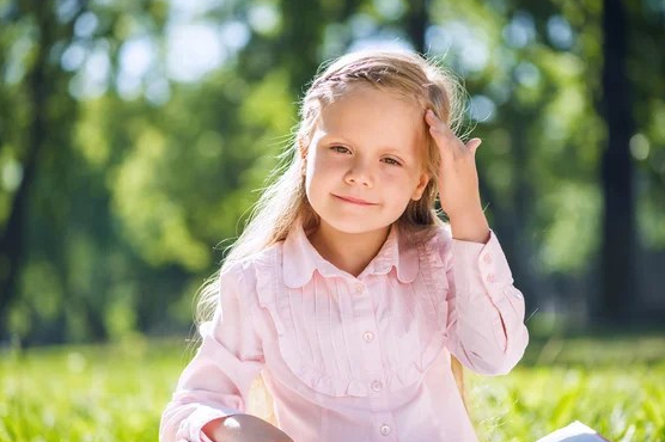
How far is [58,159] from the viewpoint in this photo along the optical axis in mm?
16559

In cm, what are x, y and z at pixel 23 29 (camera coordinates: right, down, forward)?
(-565, -351, 1621)

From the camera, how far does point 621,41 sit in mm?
14513

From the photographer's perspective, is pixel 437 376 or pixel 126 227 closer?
pixel 437 376

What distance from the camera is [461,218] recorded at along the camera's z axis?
235cm

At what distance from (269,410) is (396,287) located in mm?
520

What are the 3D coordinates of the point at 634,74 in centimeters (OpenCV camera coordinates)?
(531, -258, 1555)

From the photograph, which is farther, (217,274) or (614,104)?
(614,104)

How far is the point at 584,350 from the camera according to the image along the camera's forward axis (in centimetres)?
947

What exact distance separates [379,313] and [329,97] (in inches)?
24.0

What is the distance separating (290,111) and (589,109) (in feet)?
19.6

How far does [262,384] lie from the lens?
257 centimetres

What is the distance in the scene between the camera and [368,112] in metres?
2.34

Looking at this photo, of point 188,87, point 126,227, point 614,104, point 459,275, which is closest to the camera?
point 459,275

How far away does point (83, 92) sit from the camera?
1755cm

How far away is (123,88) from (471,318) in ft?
61.2

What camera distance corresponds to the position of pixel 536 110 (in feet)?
65.5

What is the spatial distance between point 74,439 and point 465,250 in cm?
223

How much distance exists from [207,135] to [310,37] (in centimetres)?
788

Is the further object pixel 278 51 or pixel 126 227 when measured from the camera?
pixel 126 227

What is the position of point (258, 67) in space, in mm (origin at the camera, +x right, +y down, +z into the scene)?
(-1556, -3251, 18727)

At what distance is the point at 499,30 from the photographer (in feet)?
56.9

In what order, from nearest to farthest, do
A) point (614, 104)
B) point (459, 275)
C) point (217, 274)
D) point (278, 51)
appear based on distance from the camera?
point (459, 275) < point (217, 274) < point (614, 104) < point (278, 51)
